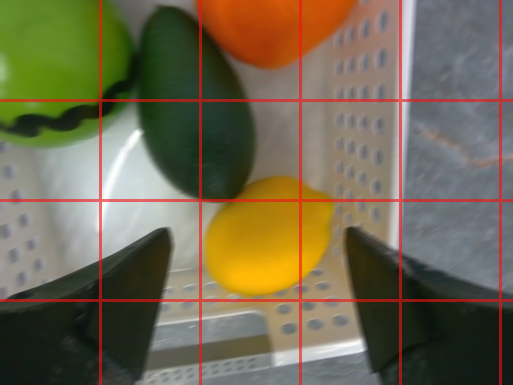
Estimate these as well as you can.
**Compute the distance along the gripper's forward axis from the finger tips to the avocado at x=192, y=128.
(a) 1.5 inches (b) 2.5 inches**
a

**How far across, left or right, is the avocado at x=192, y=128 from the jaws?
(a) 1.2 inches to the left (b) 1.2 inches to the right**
a

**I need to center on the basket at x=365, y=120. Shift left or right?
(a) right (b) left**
a

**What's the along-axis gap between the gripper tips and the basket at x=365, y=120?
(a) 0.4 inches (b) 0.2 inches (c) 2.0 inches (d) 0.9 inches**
c

